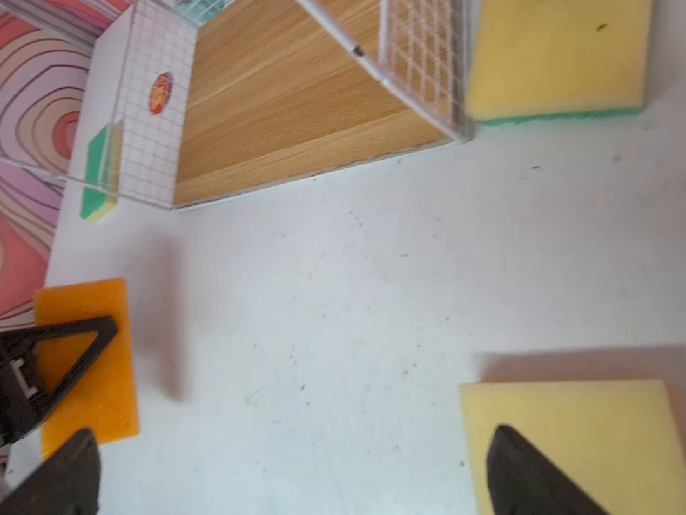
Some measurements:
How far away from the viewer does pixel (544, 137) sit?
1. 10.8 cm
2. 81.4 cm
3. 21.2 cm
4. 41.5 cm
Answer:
3. 21.2 cm
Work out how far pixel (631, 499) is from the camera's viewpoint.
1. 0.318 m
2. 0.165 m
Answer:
2. 0.165 m
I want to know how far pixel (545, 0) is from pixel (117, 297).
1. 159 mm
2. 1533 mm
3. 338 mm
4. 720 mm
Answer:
3. 338 mm
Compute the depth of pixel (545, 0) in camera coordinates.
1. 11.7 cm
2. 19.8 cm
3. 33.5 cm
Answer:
2. 19.8 cm
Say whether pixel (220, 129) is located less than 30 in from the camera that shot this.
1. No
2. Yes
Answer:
2. Yes
